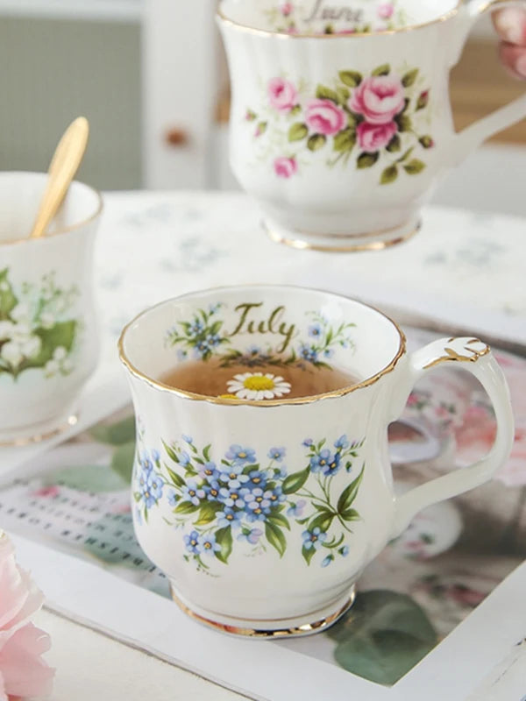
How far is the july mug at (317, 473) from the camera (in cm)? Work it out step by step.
Edges: (133, 456), (508, 456)
Actual span ≈ 11.2 cm
Apparent span = 508 - 133 = 375 px
Focal length ≈ 2010 px
Depth = focal length · actual span / apparent span = 2010 · 11.2 / 375 = 60.0 cm
